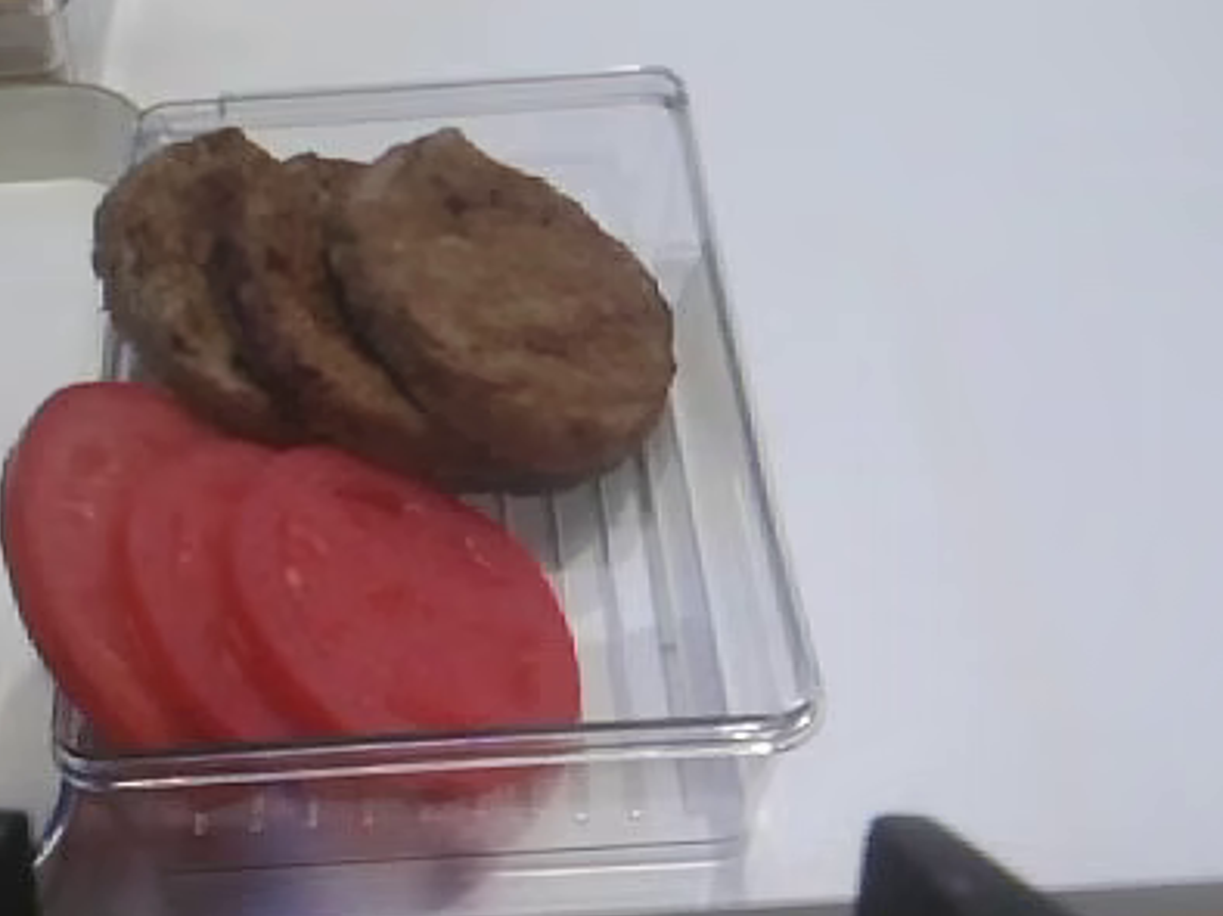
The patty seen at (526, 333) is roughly 8.6 centimeters across.
